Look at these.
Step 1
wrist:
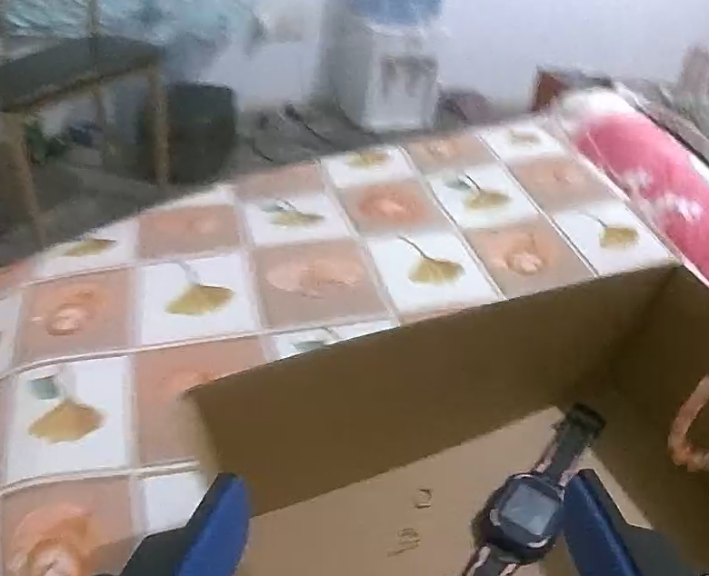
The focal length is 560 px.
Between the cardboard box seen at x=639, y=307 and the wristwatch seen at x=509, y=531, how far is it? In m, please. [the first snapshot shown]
0.161 meters
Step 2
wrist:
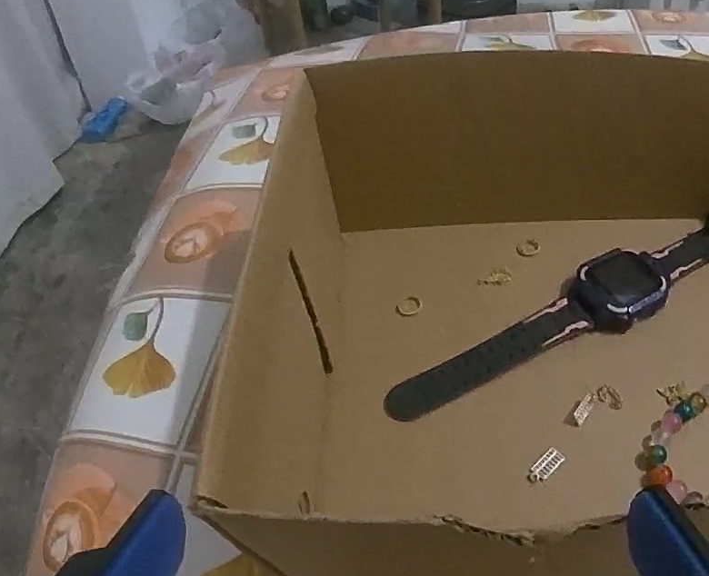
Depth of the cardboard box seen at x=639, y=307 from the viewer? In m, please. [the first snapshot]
0.316 meters
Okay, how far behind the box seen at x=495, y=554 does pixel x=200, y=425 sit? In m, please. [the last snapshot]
0.135 meters
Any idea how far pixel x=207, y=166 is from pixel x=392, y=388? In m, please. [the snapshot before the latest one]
1.292 meters
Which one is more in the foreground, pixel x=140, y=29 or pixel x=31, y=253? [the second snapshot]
pixel x=31, y=253
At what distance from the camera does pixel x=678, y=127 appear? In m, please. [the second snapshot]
0.260 meters
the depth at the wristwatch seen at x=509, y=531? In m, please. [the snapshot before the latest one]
0.263 meters
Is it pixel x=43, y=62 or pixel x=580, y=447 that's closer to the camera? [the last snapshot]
pixel x=580, y=447
